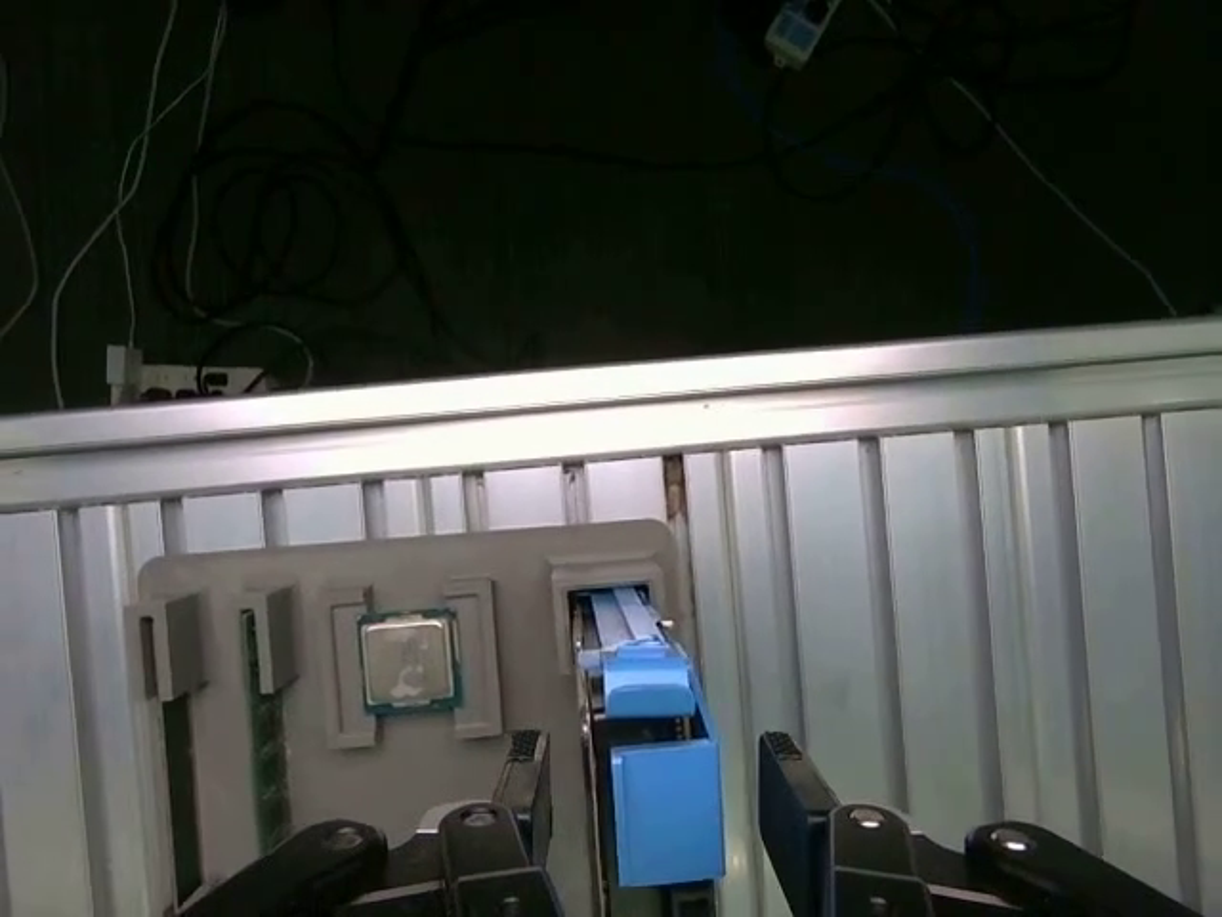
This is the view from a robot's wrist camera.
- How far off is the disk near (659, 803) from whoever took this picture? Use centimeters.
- 14.2 centimeters
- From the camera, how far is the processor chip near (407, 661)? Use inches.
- 11.0 inches
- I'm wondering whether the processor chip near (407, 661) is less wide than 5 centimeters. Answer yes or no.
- yes
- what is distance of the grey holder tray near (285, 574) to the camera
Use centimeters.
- 28.8 centimeters
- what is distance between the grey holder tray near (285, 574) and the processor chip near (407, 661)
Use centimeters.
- 5.9 centimeters
